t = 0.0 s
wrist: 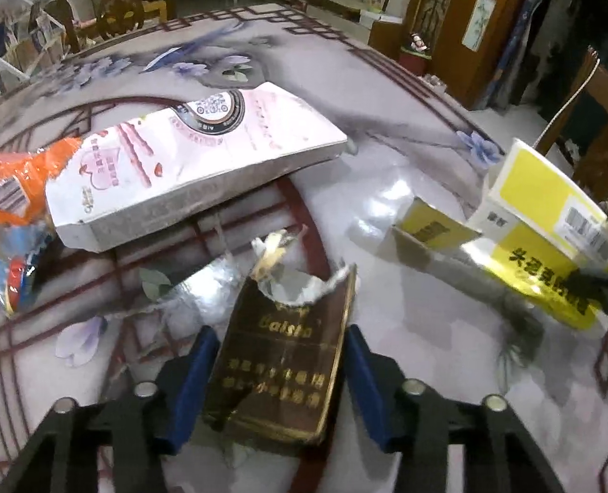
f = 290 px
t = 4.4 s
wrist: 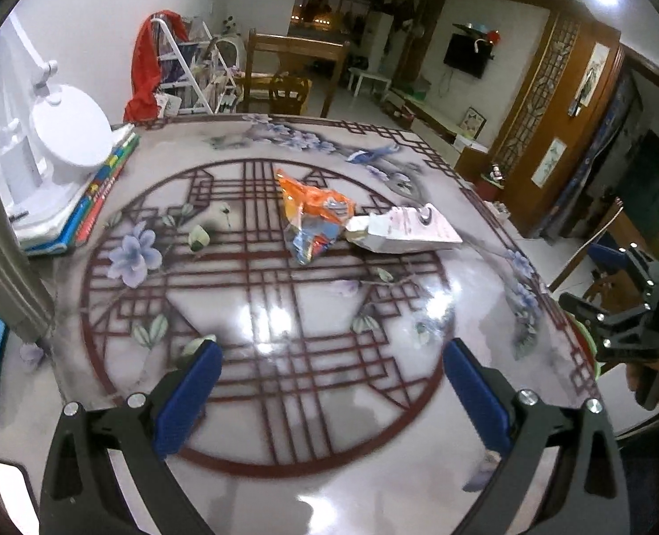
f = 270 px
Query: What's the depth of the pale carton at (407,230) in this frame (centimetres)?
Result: Roughly 28.7 cm.
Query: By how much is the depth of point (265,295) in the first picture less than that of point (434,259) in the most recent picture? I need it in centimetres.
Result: 23.2 cm.
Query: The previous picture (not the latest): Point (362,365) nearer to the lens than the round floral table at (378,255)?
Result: Yep.
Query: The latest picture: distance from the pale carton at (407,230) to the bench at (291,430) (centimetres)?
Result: Roughly 22.6 cm.
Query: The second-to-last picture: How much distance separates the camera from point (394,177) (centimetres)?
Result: Roughly 18.8 cm.
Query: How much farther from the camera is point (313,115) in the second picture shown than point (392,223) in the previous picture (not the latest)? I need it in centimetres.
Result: 246.5 cm.
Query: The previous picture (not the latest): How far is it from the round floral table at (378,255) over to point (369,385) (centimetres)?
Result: Roughly 8.6 cm.
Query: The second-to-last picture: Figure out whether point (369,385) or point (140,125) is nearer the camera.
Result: Point (369,385).
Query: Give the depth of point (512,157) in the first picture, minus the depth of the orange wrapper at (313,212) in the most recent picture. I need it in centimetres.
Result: -18.5 cm.
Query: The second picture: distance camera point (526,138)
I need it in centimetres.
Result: Roughly 177.9 cm.
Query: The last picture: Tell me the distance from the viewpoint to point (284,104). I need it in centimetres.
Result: Roughly 99.3 cm.
